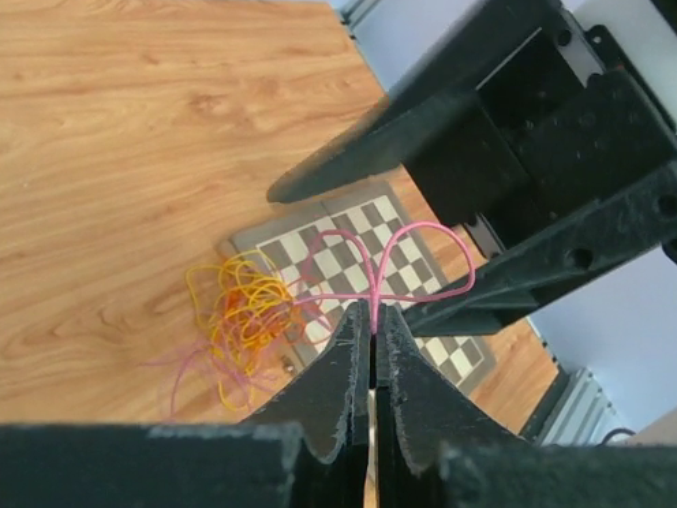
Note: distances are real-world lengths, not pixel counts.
A straight line from point (670, 118) to point (159, 280) would be 456 mm long.
The image puts point (296, 71) at a depth of 824 mm.
Depth-wise, point (240, 34) exceeds point (104, 149) by 208 mm.
From the lens, point (159, 280) is about 550 mm away.
The scene depth at point (573, 359) is 991 mm.
The estimated depth of point (670, 118) from the camera is 197 mm.
In camera coordinates, point (644, 144) has a depth of 191 mm.
